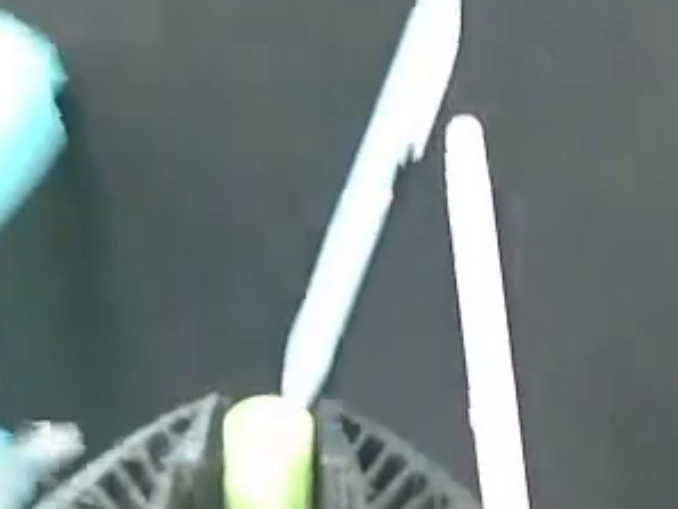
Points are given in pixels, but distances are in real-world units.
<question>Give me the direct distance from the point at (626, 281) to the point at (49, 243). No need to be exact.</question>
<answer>approx. 0.17 metres</answer>
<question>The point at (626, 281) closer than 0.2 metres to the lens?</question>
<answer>no</answer>
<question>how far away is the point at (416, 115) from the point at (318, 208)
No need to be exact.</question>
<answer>approx. 0.04 metres</answer>
